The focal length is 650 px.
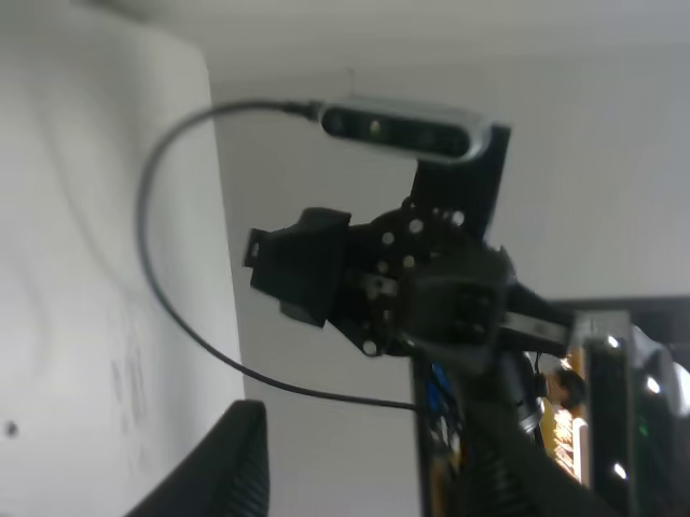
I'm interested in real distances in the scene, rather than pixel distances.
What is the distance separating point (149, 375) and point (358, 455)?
53.7 centimetres

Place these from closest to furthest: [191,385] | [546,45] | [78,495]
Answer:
[78,495], [191,385], [546,45]

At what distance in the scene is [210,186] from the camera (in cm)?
75.4

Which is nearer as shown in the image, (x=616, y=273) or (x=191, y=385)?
(x=191, y=385)

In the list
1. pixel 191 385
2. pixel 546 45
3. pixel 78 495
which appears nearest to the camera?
pixel 78 495

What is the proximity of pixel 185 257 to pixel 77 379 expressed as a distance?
222 mm

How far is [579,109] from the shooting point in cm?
94.3

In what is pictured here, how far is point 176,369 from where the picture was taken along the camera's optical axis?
609mm

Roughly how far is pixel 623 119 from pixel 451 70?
25.4 cm

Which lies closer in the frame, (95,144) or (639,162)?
(95,144)

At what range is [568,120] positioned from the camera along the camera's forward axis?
94.7 cm

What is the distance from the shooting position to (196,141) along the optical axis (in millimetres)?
719

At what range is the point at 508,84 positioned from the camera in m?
0.942

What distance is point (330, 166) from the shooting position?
94.1cm

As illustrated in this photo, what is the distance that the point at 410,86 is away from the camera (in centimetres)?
95.2

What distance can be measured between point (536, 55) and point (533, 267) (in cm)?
30.7

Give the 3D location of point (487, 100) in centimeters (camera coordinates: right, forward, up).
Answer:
(20.9, 94.9, 22.2)

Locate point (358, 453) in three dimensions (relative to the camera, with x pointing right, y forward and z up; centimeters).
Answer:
(2.4, 101.3, -30.7)

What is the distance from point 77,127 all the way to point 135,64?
115mm

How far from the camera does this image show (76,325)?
1.477ft

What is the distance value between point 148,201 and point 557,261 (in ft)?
2.124

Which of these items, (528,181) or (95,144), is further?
(528,181)

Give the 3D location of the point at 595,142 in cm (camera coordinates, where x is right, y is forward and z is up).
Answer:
(36.3, 95.0, 16.1)
